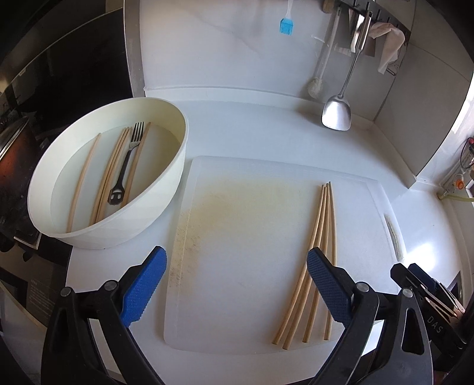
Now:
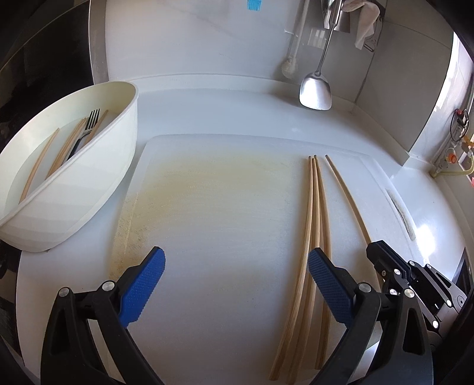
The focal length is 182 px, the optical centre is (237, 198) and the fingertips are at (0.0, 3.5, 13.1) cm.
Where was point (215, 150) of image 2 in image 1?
[249, 176]
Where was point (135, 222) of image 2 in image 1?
[190, 231]
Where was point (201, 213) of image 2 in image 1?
[239, 229]
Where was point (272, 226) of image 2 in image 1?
[287, 242]
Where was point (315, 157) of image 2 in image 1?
[328, 185]
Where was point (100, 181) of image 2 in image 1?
[161, 200]
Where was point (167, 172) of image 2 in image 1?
[213, 192]
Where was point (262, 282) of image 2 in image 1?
[275, 280]
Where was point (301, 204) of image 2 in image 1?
[310, 226]
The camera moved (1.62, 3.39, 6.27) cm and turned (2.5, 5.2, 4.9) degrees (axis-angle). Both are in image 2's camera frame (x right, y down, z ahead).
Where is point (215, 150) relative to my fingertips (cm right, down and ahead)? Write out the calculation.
Match in image 1: (249, 176)
Lens distortion: small
With the camera's turn undone = (249, 176) rotated by (-2.5, -5.2, -4.9) degrees = (231, 184)
Disparity in y = 184 - 150 = 34 px
Pixels from centre = 184 - 198 = -14 px
Depth = (focal length * move down - pixels from centre * move ahead) / disparity = (182 * 3.39 - (-14) * 6.27) / 34 = (616.98 - (-87.78)) / 34 = 704.76 / 34 = 20.7 cm
Right of the camera = (x - centre x) * depth / focal length = (215 - 237) * 20.7 / 182 = -2.5 cm
Down from the camera = (y - centre y) * depth / focal length = (150 - 198) * 20.7 / 182 = -5.5 cm
Offset = (right, down, depth) - fingertips = (-2.5, -5.5, 20.7) - (0.0, 3.5, 13.1) = (-2.5, -9.0, 7.6) cm
Between the fingers? no
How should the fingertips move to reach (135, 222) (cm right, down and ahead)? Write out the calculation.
Match in image 1: (190, 231)
Lens distortion: too large to triangulate
Estimated depth ~ 13.7 cm
Right of the camera ~ -8.7 cm
Down from the camera ~ 2.1 cm
Offset = (right, down, depth) - fingertips = (-8.7, 2.1, 13.7) - (0.0, 3.5, 13.1) = (-8.7, -1.4, 0.6) cm
Between the fingers? no
